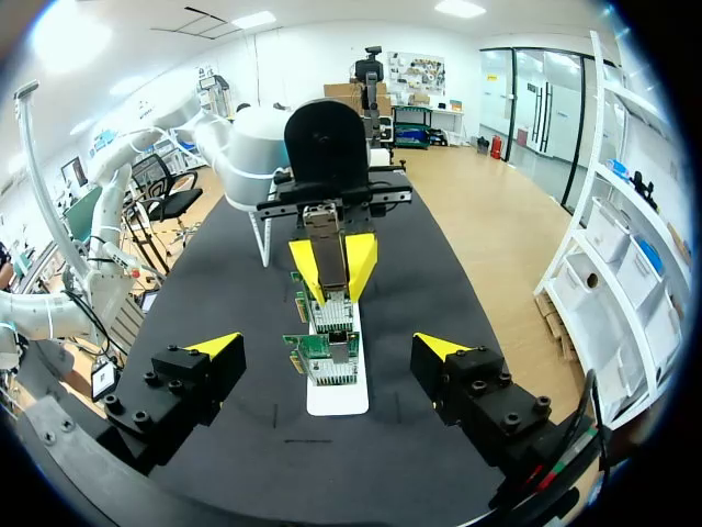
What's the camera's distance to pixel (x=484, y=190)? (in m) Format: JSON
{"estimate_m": 2.198}

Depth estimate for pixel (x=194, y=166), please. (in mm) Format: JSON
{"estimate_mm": 3895}

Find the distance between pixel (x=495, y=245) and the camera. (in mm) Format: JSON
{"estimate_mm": 1515}

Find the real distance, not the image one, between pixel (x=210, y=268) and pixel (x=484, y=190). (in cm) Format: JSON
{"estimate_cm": 273.5}

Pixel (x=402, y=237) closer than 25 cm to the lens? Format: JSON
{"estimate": false}

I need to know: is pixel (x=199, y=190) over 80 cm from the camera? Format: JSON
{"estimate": true}

